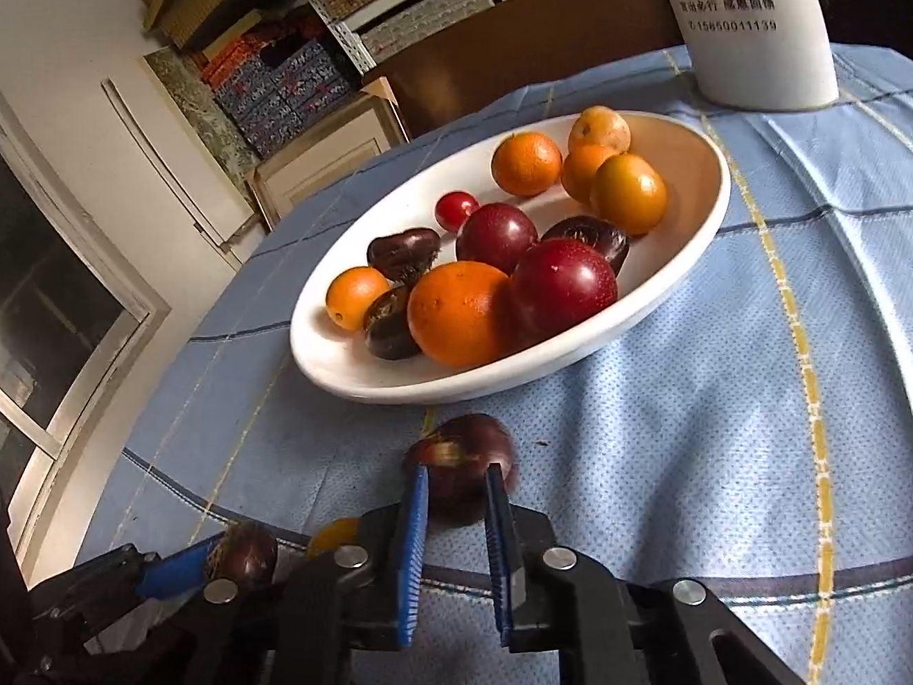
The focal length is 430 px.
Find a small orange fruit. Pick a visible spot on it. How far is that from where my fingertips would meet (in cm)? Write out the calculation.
Where the fingertips would meet: pixel (459, 486), depth ≈ 12.9 cm
Small orange fruit: pixel (355, 288), depth ≈ 22.0 cm
Forward = object depth − fingertip depth = 22.0 − 12.9 = 9.1 cm
Right of the fingertips ≈ -5.5 cm
Down from the fingertips ≈ -7.9 cm
Total distance = √(forward² + right² + down²) = √(9.1² + (-5.5)² + (-7.9)²) = 13.2 cm
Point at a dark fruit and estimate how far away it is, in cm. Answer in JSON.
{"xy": [497, 232], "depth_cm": 18.4}
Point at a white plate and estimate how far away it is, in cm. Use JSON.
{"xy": [332, 357], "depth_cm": 21.2}
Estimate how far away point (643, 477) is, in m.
0.124
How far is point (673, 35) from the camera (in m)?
0.688
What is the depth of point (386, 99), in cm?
99.5
